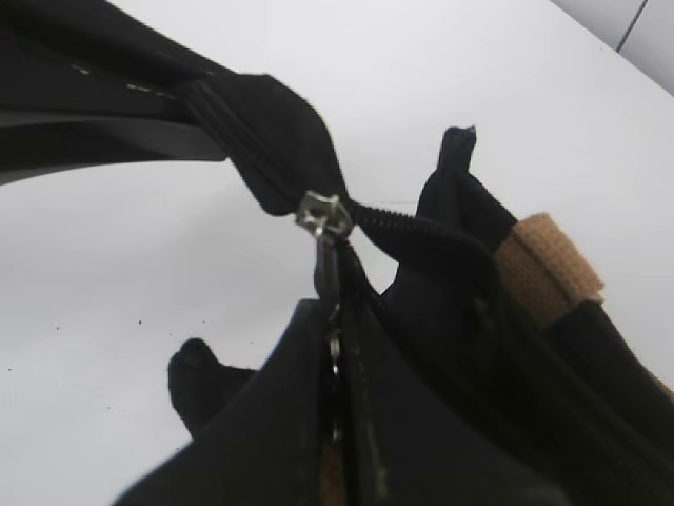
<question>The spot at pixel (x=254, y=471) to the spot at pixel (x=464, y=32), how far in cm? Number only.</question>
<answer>45.0</answer>
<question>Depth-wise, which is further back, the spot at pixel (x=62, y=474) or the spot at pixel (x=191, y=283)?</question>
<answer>spot at pixel (x=191, y=283)</answer>
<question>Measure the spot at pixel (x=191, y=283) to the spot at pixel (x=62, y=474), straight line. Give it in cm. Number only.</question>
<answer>12.9</answer>
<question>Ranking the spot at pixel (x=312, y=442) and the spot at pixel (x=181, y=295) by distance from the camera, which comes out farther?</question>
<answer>spot at pixel (x=181, y=295)</answer>
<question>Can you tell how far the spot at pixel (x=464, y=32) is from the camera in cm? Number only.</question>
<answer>44.6</answer>
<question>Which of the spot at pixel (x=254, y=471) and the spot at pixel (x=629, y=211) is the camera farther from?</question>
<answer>spot at pixel (x=629, y=211)</answer>
